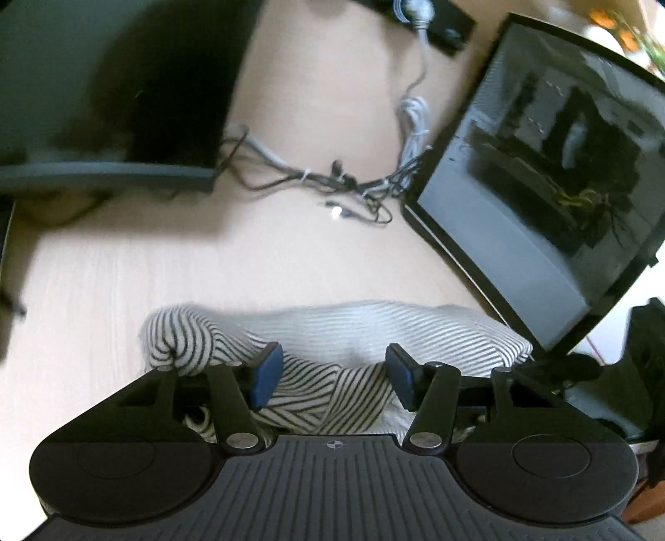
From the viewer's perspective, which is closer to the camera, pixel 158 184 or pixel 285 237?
pixel 158 184

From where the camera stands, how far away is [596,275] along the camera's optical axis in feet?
0.828

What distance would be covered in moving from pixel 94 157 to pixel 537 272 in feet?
1.469

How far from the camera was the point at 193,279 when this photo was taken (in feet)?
0.862

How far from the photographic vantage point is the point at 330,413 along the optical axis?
0.134 metres

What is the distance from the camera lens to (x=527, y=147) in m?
0.337

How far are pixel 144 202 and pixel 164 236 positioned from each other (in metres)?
0.070

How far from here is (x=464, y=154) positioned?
41.5 centimetres

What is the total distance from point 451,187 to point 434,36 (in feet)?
0.807

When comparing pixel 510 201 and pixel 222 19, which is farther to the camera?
pixel 510 201

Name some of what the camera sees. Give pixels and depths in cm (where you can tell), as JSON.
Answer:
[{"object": "rolled cuff", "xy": [178, 341], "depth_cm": 12.8}, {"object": "dark monitor", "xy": [112, 83], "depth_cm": 12.8}, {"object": "power strip", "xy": [432, 16]}]

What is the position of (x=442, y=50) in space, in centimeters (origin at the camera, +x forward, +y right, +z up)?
(38.4, 17.7, 35.8)

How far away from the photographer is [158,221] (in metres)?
0.298

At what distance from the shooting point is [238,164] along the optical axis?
39.6 centimetres

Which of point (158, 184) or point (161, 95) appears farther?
point (158, 184)

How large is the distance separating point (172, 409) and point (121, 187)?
17.3 centimetres

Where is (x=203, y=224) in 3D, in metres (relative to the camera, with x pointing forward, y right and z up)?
(0.322, -0.140, 0.055)

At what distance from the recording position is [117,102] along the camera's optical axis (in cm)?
13.7
